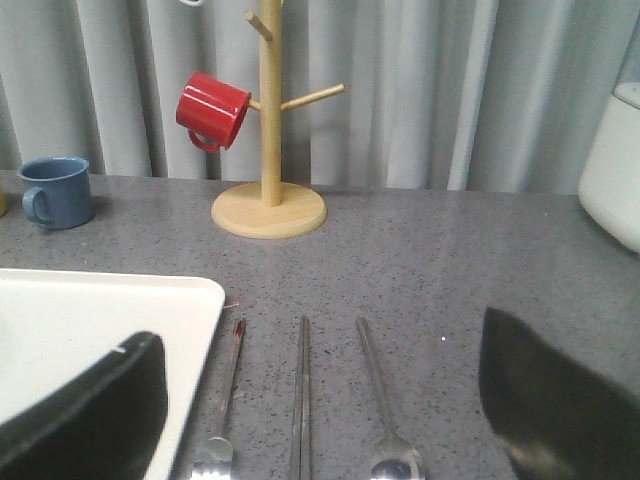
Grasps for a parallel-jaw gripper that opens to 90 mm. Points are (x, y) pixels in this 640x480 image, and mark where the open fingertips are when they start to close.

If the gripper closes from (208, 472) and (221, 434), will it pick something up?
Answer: Yes

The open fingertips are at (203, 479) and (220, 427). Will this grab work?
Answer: Yes

